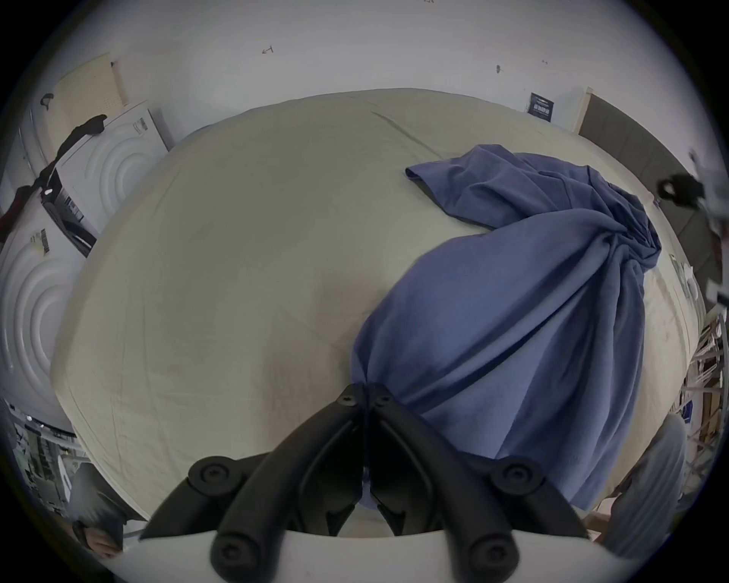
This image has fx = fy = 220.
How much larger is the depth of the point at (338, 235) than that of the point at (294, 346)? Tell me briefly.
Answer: Around 4.1 cm deeper.
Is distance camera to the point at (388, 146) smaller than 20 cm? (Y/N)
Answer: N.
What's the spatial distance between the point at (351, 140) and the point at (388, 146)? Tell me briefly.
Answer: Around 5.7 cm.
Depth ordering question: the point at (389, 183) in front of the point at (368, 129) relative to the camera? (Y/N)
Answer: Y.
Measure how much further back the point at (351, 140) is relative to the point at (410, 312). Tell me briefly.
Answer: 13.0 cm.
